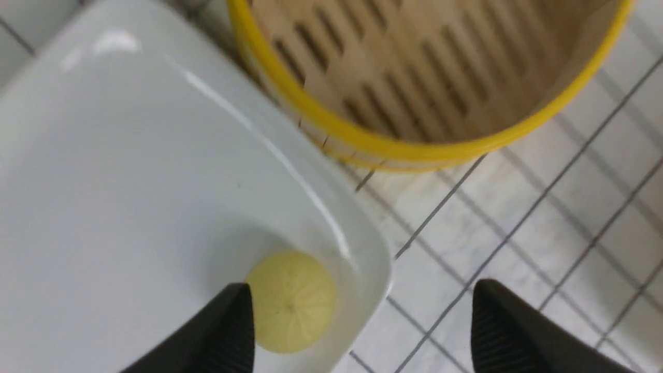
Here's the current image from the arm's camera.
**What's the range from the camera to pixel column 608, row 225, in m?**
The depth is 0.321 metres.

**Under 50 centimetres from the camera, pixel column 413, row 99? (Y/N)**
Y.

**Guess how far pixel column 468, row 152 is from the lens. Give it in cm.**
Depth: 23.2 centimetres.

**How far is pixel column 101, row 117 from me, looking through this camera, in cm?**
27.7 centimetres from the camera.

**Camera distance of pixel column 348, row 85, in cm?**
That's 27.2 centimetres.

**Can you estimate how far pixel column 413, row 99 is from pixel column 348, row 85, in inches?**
Somewhere around 1.6 inches.

